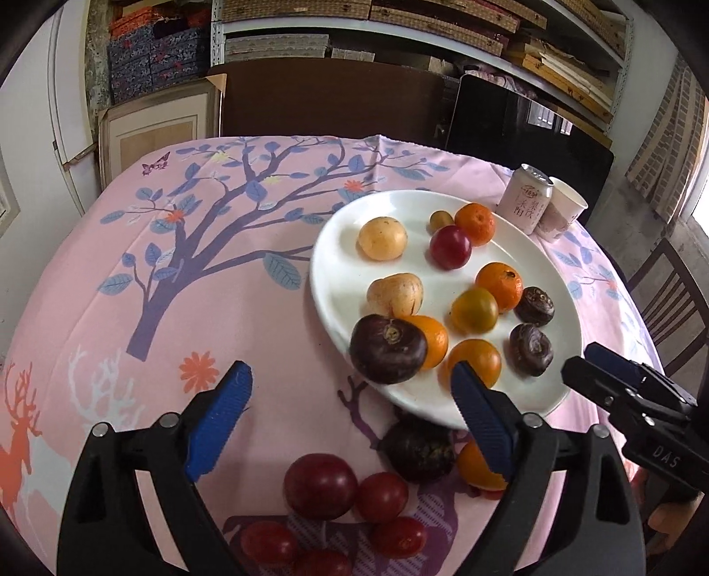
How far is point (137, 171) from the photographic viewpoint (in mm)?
330

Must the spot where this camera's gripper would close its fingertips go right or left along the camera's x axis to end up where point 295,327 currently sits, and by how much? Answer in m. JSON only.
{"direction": "left", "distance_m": 0.040}

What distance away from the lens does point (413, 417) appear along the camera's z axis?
147 mm

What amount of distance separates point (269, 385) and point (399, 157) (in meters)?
0.404

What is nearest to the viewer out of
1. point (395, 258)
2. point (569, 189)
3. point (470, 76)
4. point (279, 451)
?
point (279, 451)

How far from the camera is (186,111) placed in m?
0.712

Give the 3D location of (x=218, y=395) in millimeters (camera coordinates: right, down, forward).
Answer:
(-47, 37, 84)

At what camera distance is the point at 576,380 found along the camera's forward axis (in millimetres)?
110

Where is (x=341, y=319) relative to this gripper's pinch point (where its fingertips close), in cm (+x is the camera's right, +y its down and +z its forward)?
(-0.6, -1.7, 4.9)

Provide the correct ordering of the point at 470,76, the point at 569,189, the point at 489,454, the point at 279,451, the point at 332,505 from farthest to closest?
1. the point at 470,76
2. the point at 569,189
3. the point at 279,451
4. the point at 332,505
5. the point at 489,454

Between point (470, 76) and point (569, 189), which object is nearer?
point (569, 189)

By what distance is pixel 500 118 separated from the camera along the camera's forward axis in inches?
29.63

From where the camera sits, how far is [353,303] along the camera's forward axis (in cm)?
20.6

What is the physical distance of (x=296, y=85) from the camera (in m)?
0.761

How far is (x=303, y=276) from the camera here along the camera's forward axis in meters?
0.230

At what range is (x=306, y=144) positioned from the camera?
399mm

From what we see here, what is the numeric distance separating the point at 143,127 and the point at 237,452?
1.210m

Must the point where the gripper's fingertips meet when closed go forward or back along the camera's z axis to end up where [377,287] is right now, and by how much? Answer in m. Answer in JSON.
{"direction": "forward", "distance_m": 0.050}

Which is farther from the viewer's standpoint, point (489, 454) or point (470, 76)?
point (470, 76)

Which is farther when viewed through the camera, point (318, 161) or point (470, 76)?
point (470, 76)

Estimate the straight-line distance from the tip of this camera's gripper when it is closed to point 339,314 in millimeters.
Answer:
58

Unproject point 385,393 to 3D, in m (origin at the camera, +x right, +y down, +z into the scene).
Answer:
(0.019, 0.054, 0.139)

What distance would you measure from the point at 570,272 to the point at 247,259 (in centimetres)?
40.2

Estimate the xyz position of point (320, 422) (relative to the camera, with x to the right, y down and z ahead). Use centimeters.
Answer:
(-1.9, 8.1, 15.4)

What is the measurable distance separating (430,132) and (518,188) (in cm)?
78.7

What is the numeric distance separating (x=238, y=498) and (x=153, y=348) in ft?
0.411

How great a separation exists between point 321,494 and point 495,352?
134 mm
